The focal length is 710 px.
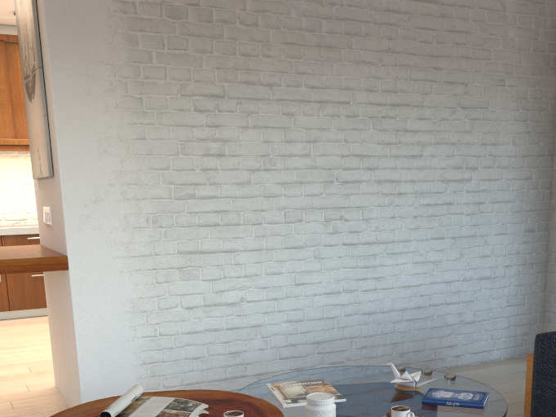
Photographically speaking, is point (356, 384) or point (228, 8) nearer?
point (356, 384)

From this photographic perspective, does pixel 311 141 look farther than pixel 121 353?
Yes

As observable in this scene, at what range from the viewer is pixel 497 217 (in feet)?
16.0

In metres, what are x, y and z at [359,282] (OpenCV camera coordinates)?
(0.50, 0.45, 4.41)

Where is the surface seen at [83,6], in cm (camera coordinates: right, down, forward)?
(-93, -94, 372)

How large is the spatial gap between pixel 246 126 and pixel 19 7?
1358 mm

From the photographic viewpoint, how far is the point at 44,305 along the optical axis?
24.0ft

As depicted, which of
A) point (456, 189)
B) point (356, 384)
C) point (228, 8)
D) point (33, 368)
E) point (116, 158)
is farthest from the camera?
point (33, 368)

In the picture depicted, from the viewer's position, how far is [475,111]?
15.6ft

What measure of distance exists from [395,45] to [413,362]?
1.97 meters

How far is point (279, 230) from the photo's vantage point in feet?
13.7

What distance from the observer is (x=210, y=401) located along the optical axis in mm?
2599

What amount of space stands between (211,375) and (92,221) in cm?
107

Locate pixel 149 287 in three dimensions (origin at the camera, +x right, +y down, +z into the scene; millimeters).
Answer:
(-690, 426, 3845)

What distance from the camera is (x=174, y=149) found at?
3909 millimetres

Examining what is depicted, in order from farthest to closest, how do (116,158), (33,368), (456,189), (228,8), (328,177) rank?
1. (33,368)
2. (456,189)
3. (328,177)
4. (228,8)
5. (116,158)

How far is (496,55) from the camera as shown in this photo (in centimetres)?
482

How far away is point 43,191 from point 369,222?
1918 millimetres

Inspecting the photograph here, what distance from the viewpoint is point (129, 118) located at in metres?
3.81

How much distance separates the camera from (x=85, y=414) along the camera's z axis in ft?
8.16

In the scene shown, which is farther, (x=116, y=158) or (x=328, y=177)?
(x=328, y=177)

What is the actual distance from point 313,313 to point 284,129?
1.08 m

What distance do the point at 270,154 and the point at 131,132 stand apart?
779 millimetres
